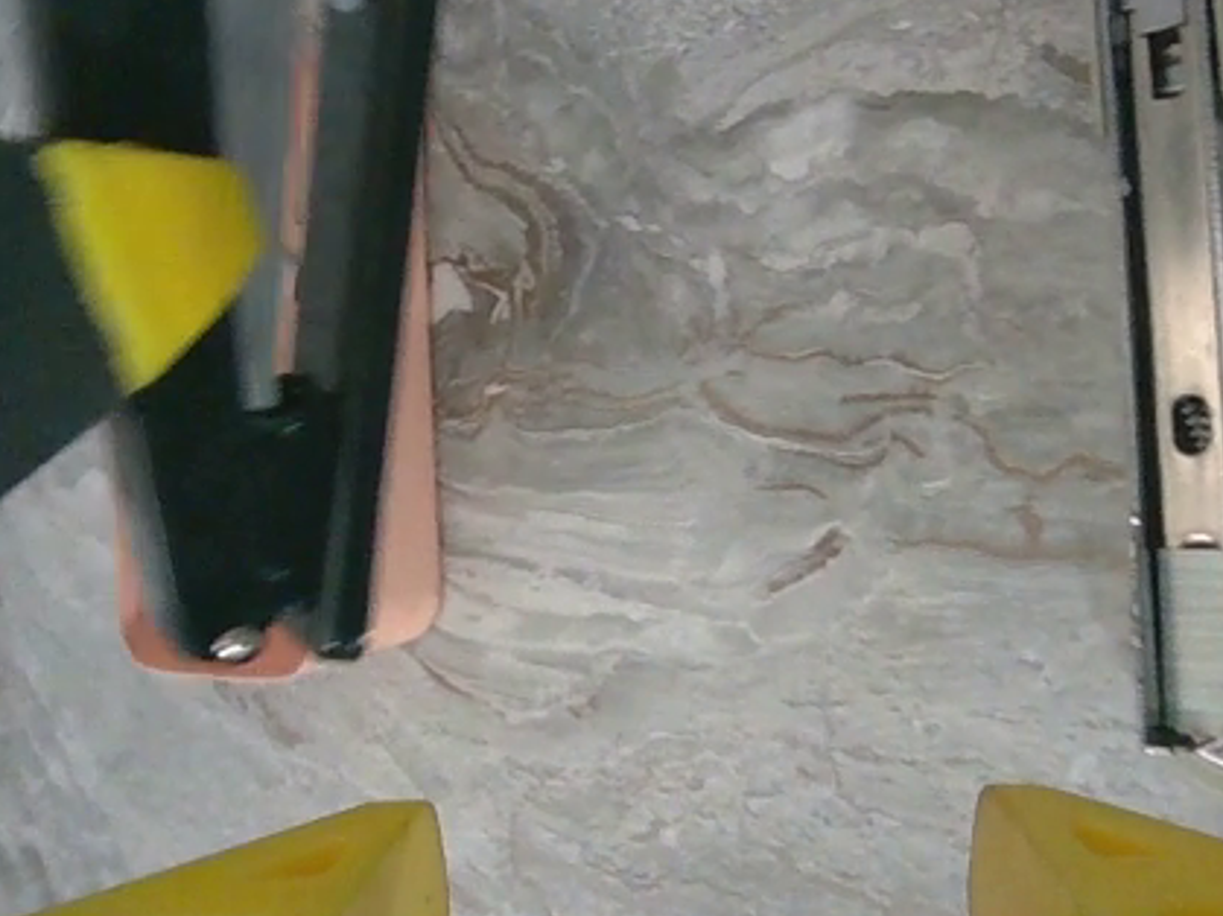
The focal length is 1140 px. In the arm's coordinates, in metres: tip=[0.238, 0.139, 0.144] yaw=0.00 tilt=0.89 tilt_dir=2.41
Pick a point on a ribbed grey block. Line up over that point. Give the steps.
Ribbed grey block: at (1198, 643)
Where the gripper would land: (1179, 702)
Gap right in the picture ~ 0.003 m
Gap up in the picture ~ 0.009 m
Picture right, in the arm's axes = (cos(yaw), sin(yaw)) = (cos(0.00), sin(0.00)) = (1.000, 0.000)
Picture up, in the arm's axes = (-sin(yaw), cos(yaw)) = (0.000, 1.000)
Move = gap right * picture right + gap up * picture up = 0.003 * (1.000, 0.000) + 0.009 * (0.000, 1.000) = (0.003, 0.009) m
Target = tip + move = (0.238, 0.139) + (0.003, 0.009) = (0.241, 0.148) m
Distance to move = sqrt(0.003**2 + 0.009**2) = 0.009 m
Already lined up (within 0.02 m)? 0.009 < 0.02, so yes
